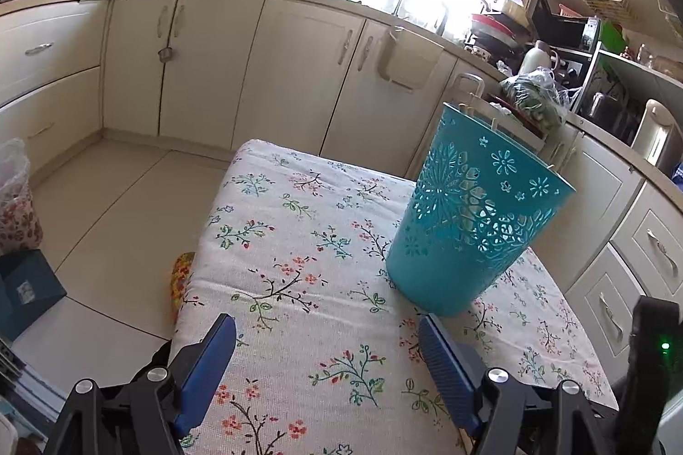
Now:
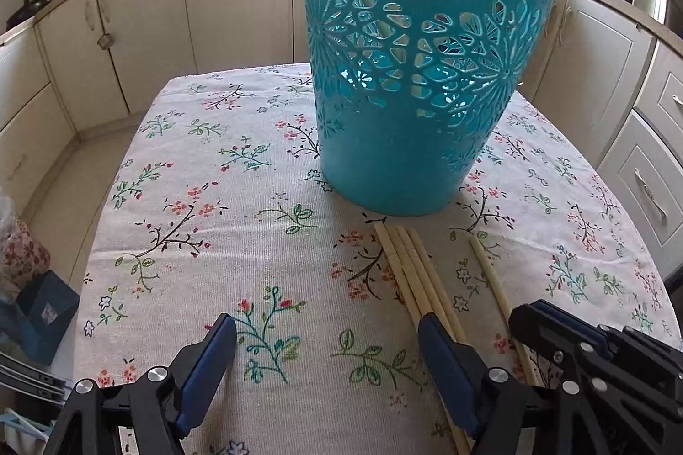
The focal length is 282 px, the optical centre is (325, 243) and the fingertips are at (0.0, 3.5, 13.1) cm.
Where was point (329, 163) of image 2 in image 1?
[402, 270]
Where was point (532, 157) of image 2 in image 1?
[518, 284]
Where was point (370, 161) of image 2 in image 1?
[435, 277]
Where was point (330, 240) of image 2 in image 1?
[397, 322]
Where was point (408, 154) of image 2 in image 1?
[459, 279]
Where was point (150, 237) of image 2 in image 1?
[265, 286]
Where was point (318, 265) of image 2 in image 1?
[391, 337]
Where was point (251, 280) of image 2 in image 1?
[350, 338]
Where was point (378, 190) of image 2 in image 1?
[431, 297]
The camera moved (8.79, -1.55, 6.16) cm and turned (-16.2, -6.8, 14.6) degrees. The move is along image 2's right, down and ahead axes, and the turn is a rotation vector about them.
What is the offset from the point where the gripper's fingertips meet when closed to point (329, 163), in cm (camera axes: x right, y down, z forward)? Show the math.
Same point in image 1: (402, 270)
Lens distortion: small
Without the rotation = (402, 270) rotated by (16.2, 6.8, -14.6) degrees = (436, 163)
Shift in x = 436 - 329 = 107 px
Pixels from centre = 436 - 325 = 111 px
Depth = (focal length * move right - pixels from centre * move ahead) / shift = (282 * 8.79 - 111 * 6.16) / 107 = (2478.78 - 683.76) / 107 = 1795.02 / 107 = 16.8 cm
Right of the camera = (x - centre x) * depth / focal length = (329 - 325) * 16.8 / 282 = 0.2 cm
Down from the camera = (y - centre y) * depth / focal length = (163 - 243) * 16.8 / 282 = -4.8 cm
From the fingertips = (right, down, depth) - fingertips = (0.2, -4.8, 16.8) - (0.0, 3.5, 13.1) = (0.2, -8.3, 3.7) cm
Between the fingers? no
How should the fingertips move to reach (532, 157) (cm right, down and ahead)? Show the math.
Same point in image 1: (518, 284)
Lens distortion: too large to triangulate
Depth by eye ~ 21.9 cm
Right of the camera ~ 21.0 cm
Down from the camera ~ -8.8 cm
From the fingertips = (right, down, depth) - fingertips = (21.0, -8.8, 21.9) - (0.0, 3.5, 13.1) = (21.0, -12.3, 8.8) cm
Between the fingers? no
